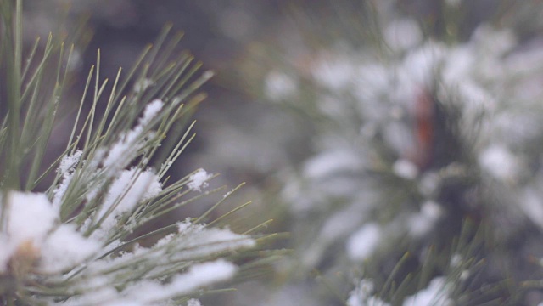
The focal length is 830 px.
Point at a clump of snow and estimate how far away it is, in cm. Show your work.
Location: (182, 282)
Edges: (127, 296), (236, 267)
Size in the image = √((236 − 127)² + (296 − 267)²) = 113 px
True size ≈ 4.0 cm
Distance = focal length × true size ÷ size in the image = 830 × 4.0 ÷ 113 = 29.4 cm
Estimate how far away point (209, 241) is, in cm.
31.2
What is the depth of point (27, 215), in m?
0.283
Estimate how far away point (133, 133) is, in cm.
32.4
